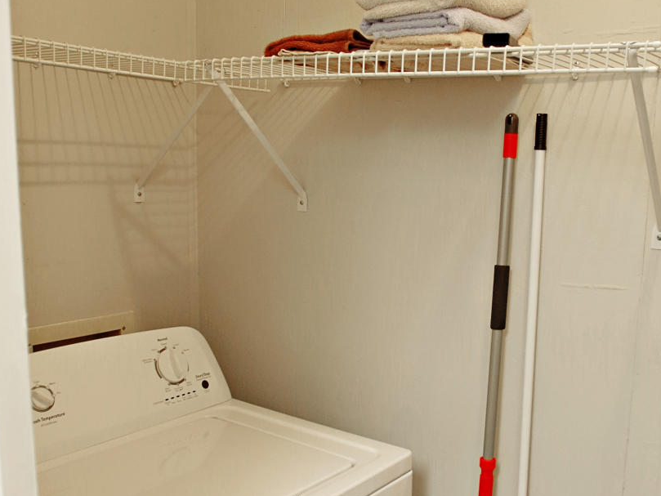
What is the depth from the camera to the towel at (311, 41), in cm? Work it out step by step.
Opposite edges: (263, 50), (369, 41)
Real span across the line of sight ≈ 20.6 cm
Apparent span = sqrt((369 - 263)^2 + (50 - 41)^2) = 106 px
Focal length ≈ 680 px
Distance from the camera = focal length * real span / apparent span = 680 * 20.6 / 106 = 132.2 cm
